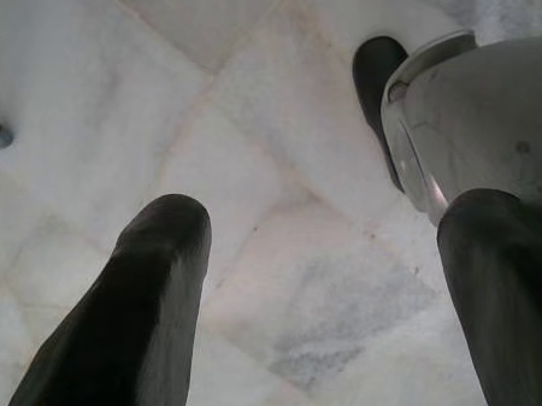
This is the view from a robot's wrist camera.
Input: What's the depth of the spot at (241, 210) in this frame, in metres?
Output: 0.612m
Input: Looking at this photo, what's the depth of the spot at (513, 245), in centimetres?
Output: 7.8cm
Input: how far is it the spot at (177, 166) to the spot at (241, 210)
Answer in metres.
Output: 0.095m
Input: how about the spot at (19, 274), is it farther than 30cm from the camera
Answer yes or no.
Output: yes
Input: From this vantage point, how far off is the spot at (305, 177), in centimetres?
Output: 59.0cm
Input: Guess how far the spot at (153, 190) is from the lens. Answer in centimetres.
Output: 62.0cm
